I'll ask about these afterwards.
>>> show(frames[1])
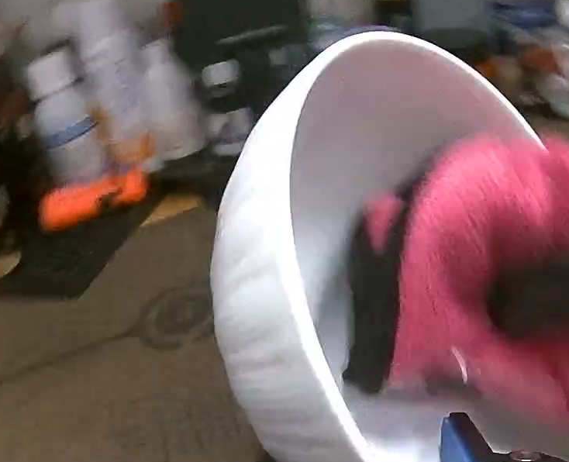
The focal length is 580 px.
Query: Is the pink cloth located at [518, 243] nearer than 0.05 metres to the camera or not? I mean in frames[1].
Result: no
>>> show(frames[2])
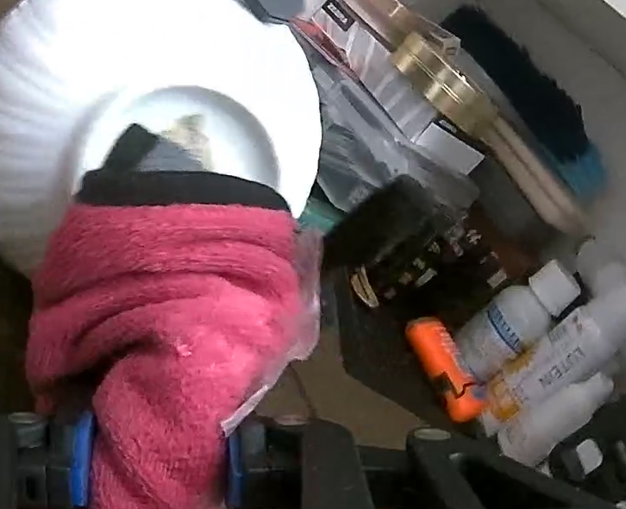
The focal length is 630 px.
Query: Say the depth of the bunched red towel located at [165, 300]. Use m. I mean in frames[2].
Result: Estimated at 0.123 metres.
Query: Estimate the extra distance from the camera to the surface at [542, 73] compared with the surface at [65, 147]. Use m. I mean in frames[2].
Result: The surface at [542, 73] is farther by 0.305 metres.
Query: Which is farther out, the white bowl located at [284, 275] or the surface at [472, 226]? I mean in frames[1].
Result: The surface at [472, 226] lies farther out.
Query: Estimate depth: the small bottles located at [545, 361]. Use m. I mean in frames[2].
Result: The small bottles located at [545, 361] sit about 0.383 metres away.
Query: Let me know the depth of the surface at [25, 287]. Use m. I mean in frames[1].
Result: The depth is 0.297 metres.
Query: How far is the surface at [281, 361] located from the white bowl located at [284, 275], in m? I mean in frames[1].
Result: Best guess: 0.014 metres.
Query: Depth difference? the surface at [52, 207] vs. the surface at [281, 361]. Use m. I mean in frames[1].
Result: The surface at [52, 207] is 0.235 metres farther back.
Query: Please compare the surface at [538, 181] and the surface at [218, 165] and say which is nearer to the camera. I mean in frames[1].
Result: The closer one is the surface at [538, 181].
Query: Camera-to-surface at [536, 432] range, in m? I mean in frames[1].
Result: Around 0.137 metres.
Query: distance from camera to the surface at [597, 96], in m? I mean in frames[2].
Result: 0.468 metres.
